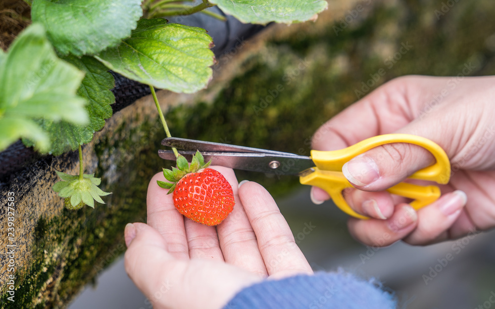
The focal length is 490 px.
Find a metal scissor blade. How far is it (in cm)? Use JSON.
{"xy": [251, 161], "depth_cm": 22.8}
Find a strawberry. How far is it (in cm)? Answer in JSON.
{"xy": [199, 191], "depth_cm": 19.9}
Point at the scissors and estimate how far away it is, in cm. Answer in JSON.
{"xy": [322, 165], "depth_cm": 23.4}
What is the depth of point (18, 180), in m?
0.18
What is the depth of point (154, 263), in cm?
17.7
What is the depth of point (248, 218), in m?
0.23
